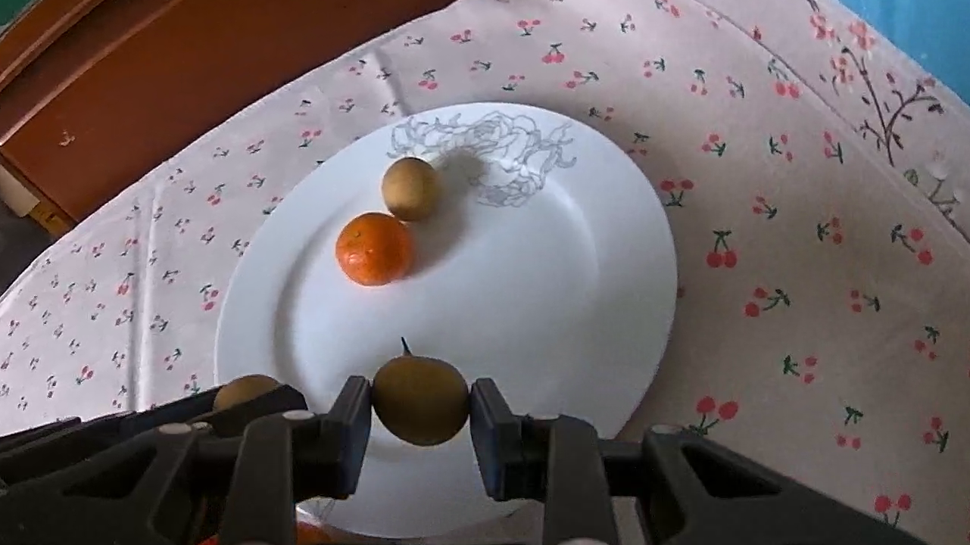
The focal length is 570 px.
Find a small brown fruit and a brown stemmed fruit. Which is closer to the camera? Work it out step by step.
Small brown fruit: pixel (410, 187), depth: about 24.4 cm
Brown stemmed fruit: pixel (419, 403), depth: about 13.3 cm
Comparison: 13.3 < 24.4
Closer: brown stemmed fruit
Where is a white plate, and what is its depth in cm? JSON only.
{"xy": [577, 280], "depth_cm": 20.9}
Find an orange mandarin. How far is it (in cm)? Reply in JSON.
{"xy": [374, 250], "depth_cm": 23.2}
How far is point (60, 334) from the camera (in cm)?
34.5
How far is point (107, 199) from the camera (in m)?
0.408
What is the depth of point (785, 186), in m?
0.192
